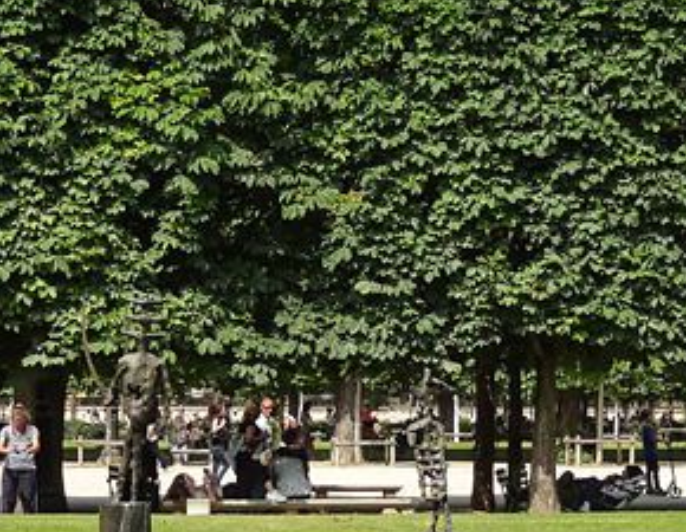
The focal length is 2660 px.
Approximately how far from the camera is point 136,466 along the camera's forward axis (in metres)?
22.2

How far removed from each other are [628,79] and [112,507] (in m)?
23.1

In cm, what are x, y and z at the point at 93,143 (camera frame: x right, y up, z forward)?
(-391, 193, 4185)

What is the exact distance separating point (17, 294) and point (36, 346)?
34.7 inches

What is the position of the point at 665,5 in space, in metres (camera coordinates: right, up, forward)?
(5.19, 4.18, 42.72)

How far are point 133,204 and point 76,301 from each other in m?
1.76

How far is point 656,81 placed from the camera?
139 ft

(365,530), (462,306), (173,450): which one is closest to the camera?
(365,530)

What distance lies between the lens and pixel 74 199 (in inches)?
1617

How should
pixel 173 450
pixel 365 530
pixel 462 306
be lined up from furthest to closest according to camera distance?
pixel 173 450, pixel 462 306, pixel 365 530

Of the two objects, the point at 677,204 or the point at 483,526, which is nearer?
the point at 483,526

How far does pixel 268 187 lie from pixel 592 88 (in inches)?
213

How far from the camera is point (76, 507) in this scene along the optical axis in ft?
148

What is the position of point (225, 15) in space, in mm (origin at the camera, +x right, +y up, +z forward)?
(-1865, 3996, 42560)

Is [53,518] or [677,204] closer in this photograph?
[53,518]

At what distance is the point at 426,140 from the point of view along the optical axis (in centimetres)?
4230

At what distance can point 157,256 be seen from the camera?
40.8 metres

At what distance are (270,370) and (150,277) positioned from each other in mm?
2384

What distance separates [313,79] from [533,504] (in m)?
7.92

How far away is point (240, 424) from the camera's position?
46108 mm

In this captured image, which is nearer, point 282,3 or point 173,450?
point 282,3

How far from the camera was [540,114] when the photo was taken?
4220 centimetres

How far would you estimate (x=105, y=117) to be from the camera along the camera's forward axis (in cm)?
4201
